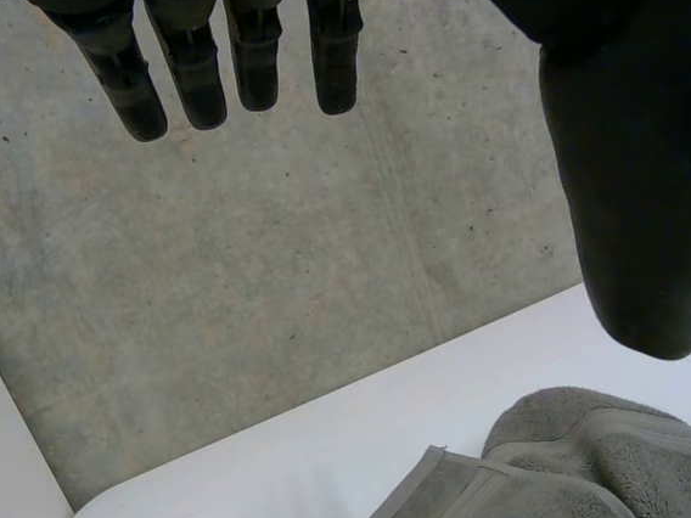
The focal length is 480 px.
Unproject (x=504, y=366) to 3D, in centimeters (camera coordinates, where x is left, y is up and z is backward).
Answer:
(-20.5, -14.0, -61.4)

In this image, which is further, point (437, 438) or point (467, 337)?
point (467, 337)

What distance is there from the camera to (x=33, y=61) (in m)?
0.57

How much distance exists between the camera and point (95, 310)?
2.052ft

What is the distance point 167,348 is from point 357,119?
0.41 metres

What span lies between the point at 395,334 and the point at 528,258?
246 mm

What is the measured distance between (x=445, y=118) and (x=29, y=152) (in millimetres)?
550

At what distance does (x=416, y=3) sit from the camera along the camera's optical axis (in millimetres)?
665

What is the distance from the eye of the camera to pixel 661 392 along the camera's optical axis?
463 millimetres

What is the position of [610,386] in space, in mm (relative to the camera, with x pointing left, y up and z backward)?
(-279, -134, -497)

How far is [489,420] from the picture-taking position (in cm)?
51.8

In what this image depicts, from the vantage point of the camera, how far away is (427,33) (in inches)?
26.54

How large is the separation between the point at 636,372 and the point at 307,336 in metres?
0.41

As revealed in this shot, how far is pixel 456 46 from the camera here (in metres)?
0.69

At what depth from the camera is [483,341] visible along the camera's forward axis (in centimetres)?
69.9

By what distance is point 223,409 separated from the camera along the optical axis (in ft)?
2.23

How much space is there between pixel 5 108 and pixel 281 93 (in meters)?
0.33

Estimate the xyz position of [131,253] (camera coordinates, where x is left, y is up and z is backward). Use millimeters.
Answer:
(280, 7, -626)

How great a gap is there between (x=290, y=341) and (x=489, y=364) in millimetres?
277
